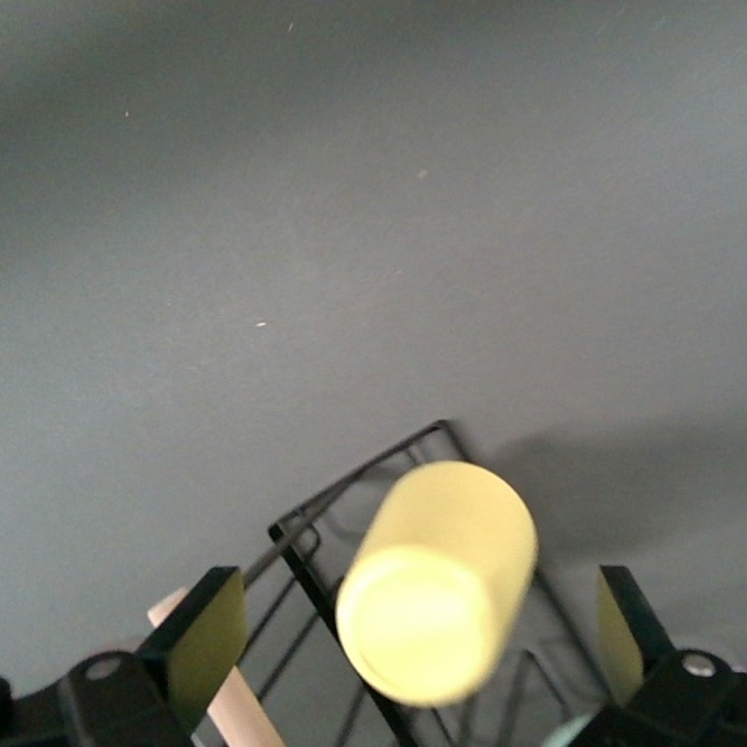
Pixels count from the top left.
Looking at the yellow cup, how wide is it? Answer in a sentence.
I'd say 62 millimeters.
